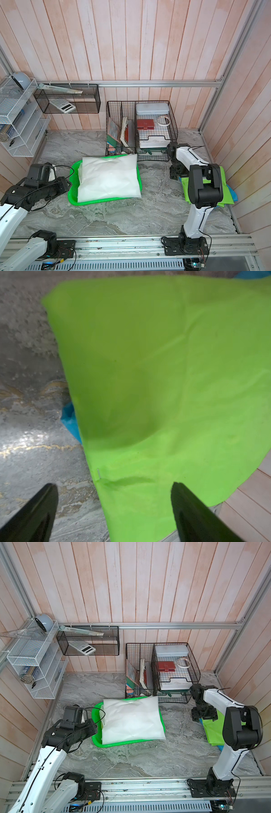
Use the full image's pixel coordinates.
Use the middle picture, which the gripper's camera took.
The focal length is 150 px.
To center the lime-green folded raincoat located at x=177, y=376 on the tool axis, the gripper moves 3.4 centimeters right and 6.3 centimeters up.
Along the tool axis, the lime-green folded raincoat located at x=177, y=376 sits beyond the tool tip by 2.3 centimeters.
